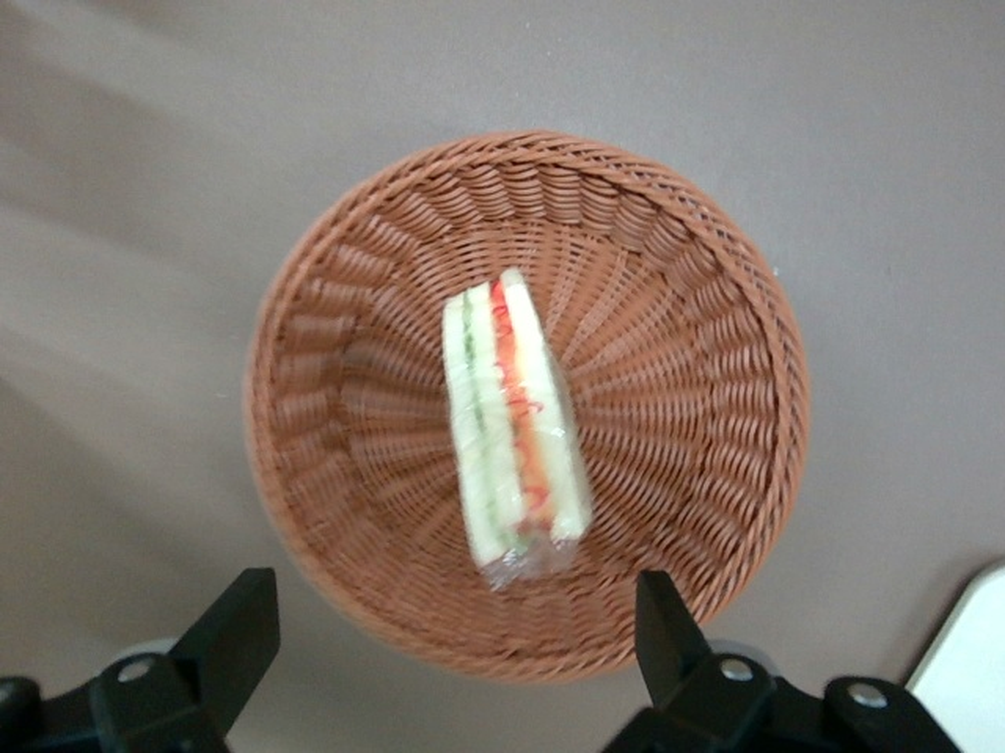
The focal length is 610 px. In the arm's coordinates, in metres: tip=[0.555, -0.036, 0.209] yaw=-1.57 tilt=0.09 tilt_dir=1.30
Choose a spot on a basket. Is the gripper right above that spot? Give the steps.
Basket: pixel (314, 314)
Where the gripper would land: (497, 473)
Error right in the image ≈ -0.108 m
Error up in the image ≈ 0.066 m
Image right, in the arm's axes = (cos(yaw), sin(yaw)) = (cos(-1.57), sin(-1.57)) = (0.001, -1.000)
Image up, in the arm's axes = (-sin(yaw), cos(yaw)) = (1.000, 0.001)
Move = error right × image right + error up × image up = -0.108 × (0.001, -1.000) + 0.066 × (1.000, 0.001) = (0.066, 0.108) m
Goal = tip + move = (0.555, -0.036) + (0.066, 0.108) = (0.621, 0.072) m
Distance to move = √(0.066² + 0.108²) = 0.127 m
Lined up (within 0.02 m)? 0.127 ≥ 0.02, so no
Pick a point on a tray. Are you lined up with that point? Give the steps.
Tray: pixel (969, 673)
Where the gripper would land: (497, 473)
Error right in the image ≈ 0.280 m
Error up in the image ≈ -0.158 m
Image right, in the arm's axes = (cos(yaw), sin(yaw)) = (cos(-1.57), sin(-1.57)) = (0.001, -1.000)
Image up, in the arm's axes = (-sin(yaw), cos(yaw)) = (1.000, 0.001)
Move = error right × image right + error up × image up = 0.280 × (0.001, -1.000) + (-0.158) × (1.000, 0.001) = (-0.158, -0.280) m
Goal = tip + move = (0.555, -0.036) + (-0.158, -0.280) = (0.397, -0.316) m
Distance to move = √((-0.158)² + (-0.280)²) = 0.322 m
Lined up (within 0.02 m)? 0.322 ≥ 0.02, so no
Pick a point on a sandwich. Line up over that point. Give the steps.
Sandwich: pixel (512, 432)
Where the gripper would land: (497, 473)
Error right in the image ≈ 0.006 m
Error up in the image ≈ 0.015 m
Image right, in the arm's axes = (cos(yaw), sin(yaw)) = (cos(-1.57), sin(-1.57)) = (0.001, -1.000)
Image up, in the arm's axes = (-sin(yaw), cos(yaw)) = (1.000, 0.001)
Move = error right × image right + error up × image up = 0.006 × (0.001, -1.000) + 0.015 × (1.000, 0.001) = (0.015, -0.006) m
Goal = tip + move = (0.555, -0.036) + (0.015, -0.006) = (0.570, -0.042) m
Distance to move = √(0.015² + (-0.006)²) = 0.016 m
Already lined up (within 0.02 m)? 0.016 < 0.02, so yes
